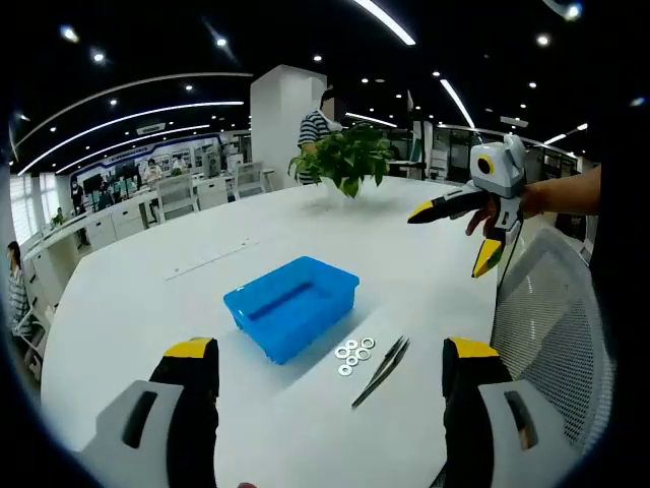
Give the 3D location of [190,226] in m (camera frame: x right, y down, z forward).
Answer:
(-0.567, -0.079, 0.742)

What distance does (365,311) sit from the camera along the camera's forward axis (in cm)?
32.1

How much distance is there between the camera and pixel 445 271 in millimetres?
411

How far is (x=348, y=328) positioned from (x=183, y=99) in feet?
17.168

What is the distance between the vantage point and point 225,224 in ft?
2.400

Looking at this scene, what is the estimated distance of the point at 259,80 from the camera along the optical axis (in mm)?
2842

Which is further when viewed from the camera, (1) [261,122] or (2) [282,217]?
(1) [261,122]

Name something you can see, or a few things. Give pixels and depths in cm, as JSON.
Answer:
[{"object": "washers", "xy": [354, 356], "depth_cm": 24.5}]

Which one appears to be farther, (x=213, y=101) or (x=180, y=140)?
(x=180, y=140)

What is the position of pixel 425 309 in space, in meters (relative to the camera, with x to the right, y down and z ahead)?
(0.155, 0.104, 0.315)

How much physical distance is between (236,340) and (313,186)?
1.255 m

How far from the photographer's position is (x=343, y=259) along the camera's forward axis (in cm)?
47.7

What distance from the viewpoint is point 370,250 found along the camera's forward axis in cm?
51.5

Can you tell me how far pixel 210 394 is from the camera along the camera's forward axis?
0.061 metres

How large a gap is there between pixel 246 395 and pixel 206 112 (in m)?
6.029

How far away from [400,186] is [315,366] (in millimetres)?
1426

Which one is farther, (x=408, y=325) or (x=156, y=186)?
(x=156, y=186)

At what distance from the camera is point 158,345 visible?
0.739ft
